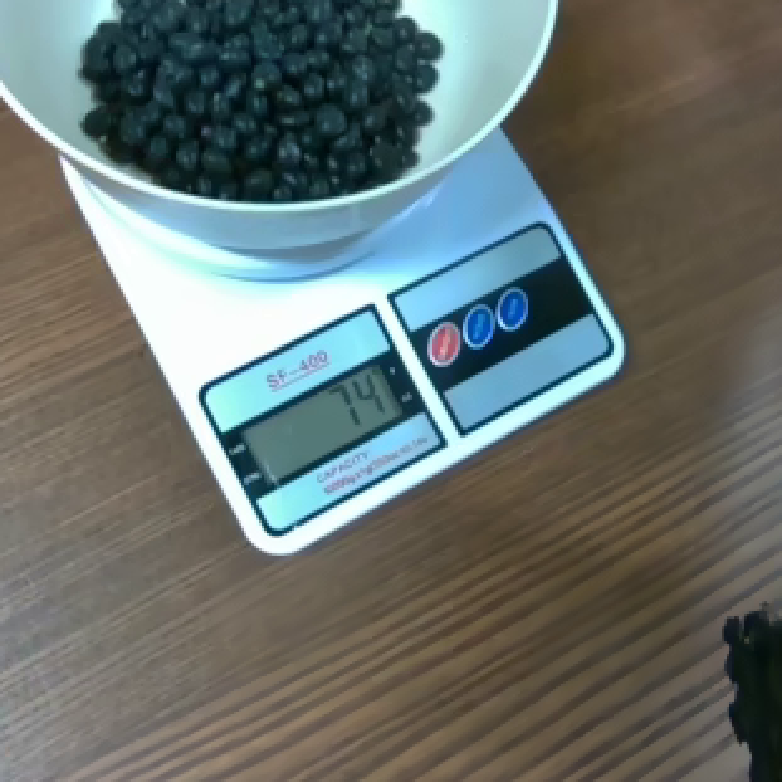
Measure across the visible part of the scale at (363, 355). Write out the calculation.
Real span ≈ 15.1 cm
Edge pixels: (160, 368), (534, 181)
Span in the image = √((534 − 160)² + (368 − 181)²) = 418 px
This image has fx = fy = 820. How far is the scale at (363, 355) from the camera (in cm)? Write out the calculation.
Distance from the camera = focal length × real span ÷ span in the image = 820 × 15.1 ÷ 418 = 29.6 cm
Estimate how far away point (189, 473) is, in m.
0.284
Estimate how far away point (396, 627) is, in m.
0.278
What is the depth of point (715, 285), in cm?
32.8
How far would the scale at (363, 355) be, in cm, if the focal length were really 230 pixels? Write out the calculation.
Distance from the camera = focal length × real span ÷ span in the image = 230 × 15.1 ÷ 418 = 8.3 cm
